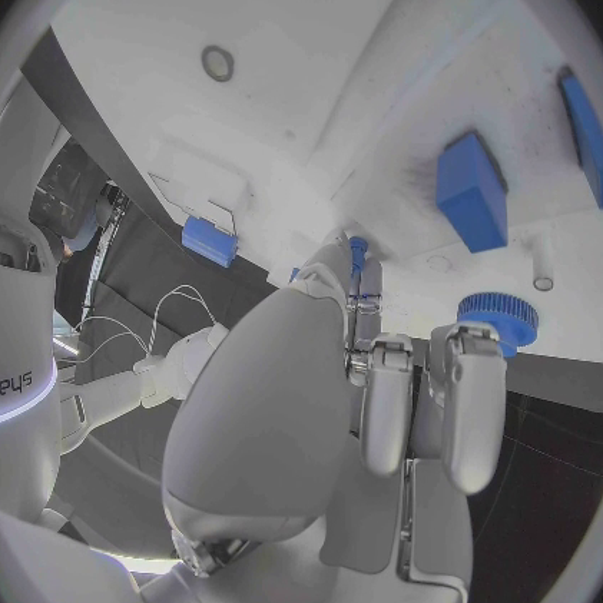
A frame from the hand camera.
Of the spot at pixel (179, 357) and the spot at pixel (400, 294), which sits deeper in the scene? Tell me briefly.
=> The spot at pixel (179, 357), I'd say.
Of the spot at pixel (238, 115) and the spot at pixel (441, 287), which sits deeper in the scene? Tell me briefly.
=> The spot at pixel (441, 287), I'd say.
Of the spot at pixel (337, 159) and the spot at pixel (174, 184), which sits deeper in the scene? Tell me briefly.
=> The spot at pixel (174, 184), I'd say.
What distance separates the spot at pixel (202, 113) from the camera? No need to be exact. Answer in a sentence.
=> The depth is 69 mm.
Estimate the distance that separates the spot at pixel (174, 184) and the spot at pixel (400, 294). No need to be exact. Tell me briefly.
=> Estimated: 190 mm.
